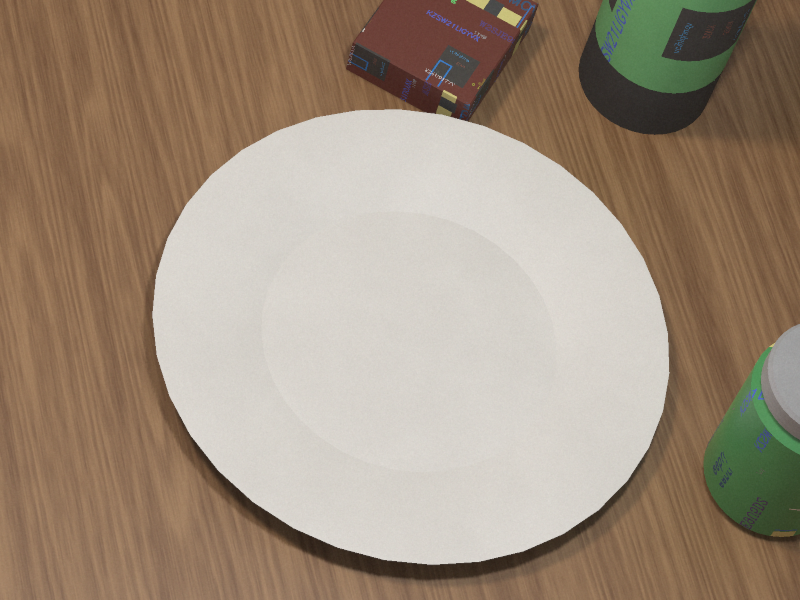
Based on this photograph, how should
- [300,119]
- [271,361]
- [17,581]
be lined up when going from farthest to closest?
[300,119] > [271,361] > [17,581]

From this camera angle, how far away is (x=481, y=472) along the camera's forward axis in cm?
123.6

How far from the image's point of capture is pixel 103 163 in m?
1.299

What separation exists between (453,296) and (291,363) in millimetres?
97

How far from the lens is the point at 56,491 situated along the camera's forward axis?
1197mm

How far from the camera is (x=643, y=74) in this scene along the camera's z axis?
4.357 ft

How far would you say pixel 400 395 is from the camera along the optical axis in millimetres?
1253

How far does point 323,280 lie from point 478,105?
14.9 centimetres

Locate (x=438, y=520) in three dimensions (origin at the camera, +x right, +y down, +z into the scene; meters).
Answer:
(0.019, 0.109, 1.211)

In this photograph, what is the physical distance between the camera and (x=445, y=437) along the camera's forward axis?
1245 mm

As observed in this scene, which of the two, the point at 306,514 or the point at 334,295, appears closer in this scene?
the point at 306,514

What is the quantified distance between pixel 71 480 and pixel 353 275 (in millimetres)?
189

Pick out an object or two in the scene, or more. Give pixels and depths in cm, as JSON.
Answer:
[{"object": "plate", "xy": [411, 336], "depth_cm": 127.2}]

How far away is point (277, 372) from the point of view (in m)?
1.248

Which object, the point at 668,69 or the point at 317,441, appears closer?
the point at 317,441

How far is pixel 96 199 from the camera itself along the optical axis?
4.221ft

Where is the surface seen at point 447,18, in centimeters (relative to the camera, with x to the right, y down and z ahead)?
(2.6, -15.5, 135.5)

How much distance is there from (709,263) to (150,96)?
0.315 metres
